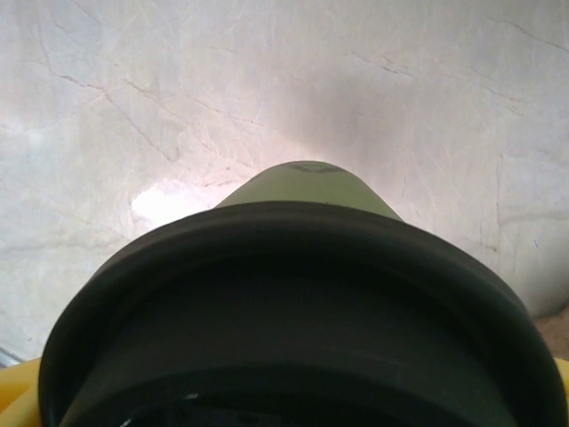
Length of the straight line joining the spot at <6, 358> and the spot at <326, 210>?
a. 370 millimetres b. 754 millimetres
a.

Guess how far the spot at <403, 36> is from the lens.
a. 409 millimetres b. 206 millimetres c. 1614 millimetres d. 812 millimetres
b.

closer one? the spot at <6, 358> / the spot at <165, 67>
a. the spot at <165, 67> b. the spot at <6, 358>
a.

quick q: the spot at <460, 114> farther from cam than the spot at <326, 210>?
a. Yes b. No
a.

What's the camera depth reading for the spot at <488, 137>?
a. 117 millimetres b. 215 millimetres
b.

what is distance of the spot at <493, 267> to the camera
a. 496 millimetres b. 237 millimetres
b.

